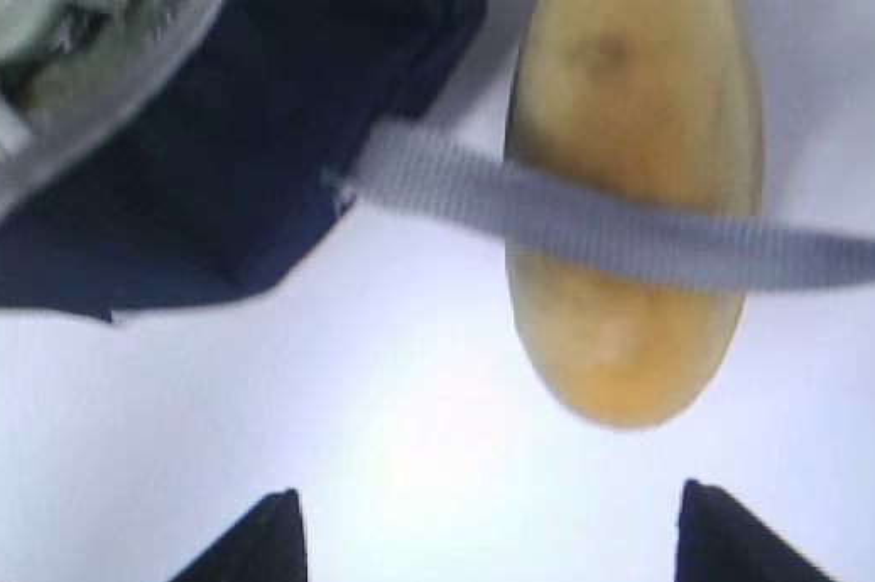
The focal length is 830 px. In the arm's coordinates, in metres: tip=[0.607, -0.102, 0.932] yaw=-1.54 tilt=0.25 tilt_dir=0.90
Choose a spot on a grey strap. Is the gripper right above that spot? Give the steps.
Grey strap: at (411, 169)
Spot straight below the gripper: (545, 390)
Offset right in the image ≈ -0.023 m
Offset up in the image ≈ 0.053 m
Image right, in the arm's axes = (cos(yaw), sin(yaw)) = (cos(-1.54), sin(-1.54)) = (0.031, -1.000)
Image up, in the arm's axes = (-sin(yaw), cos(yaw)) = (1.000, 0.031)
Move = offset right · image right + offset up · image up = -0.023 · (0.031, -1.000) + 0.053 · (1.000, 0.031) = (0.052, 0.025) m
Goal = tip + move = (0.607, -0.102) + (0.052, 0.025) = (0.659, -0.077) m
Length of the move = √(0.052² + 0.025²) = 0.058 m
Lined up (within 0.02 m)? 0.058 ≥ 0.02, so no
